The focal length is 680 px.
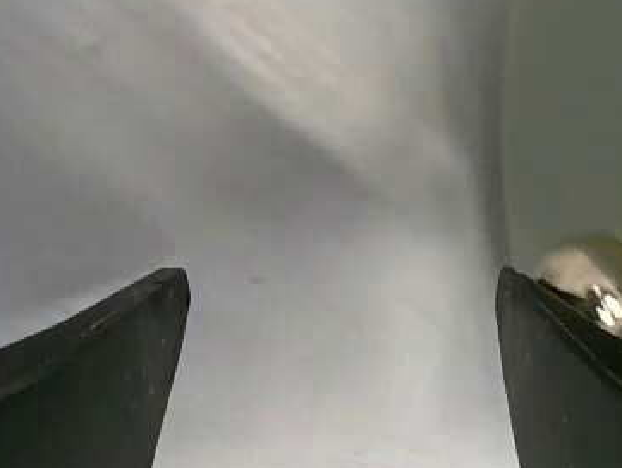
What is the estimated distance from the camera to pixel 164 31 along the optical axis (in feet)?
0.467

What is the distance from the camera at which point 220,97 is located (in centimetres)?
15.2

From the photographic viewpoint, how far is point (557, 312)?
11.4 centimetres

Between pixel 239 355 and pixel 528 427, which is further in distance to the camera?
pixel 239 355

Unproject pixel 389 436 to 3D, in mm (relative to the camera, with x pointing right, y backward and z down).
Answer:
(25, -215, 64)

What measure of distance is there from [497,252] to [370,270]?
1.76 inches

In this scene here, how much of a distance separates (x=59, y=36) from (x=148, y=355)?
65 mm

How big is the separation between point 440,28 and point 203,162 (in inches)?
2.70

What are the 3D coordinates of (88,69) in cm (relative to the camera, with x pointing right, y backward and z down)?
(-4.5, -14.0, -3.3)

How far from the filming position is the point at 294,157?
16.5 cm

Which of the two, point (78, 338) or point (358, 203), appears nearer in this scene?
point (78, 338)

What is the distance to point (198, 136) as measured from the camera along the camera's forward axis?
0.154 m

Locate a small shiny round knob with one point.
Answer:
[600,279]

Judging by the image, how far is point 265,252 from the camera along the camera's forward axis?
17.2 cm

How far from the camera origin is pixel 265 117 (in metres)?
0.159

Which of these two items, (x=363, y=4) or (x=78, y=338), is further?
(x=363, y=4)

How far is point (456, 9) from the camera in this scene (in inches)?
6.59

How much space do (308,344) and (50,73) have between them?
0.096 metres
